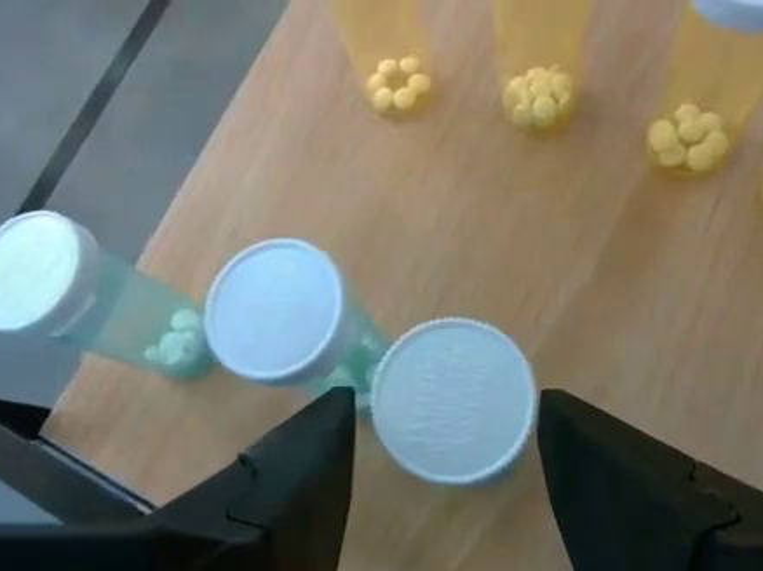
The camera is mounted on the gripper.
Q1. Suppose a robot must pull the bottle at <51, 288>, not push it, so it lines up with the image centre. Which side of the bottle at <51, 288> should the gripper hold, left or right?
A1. right

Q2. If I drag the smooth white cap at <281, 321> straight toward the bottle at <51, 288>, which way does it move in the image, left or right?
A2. left

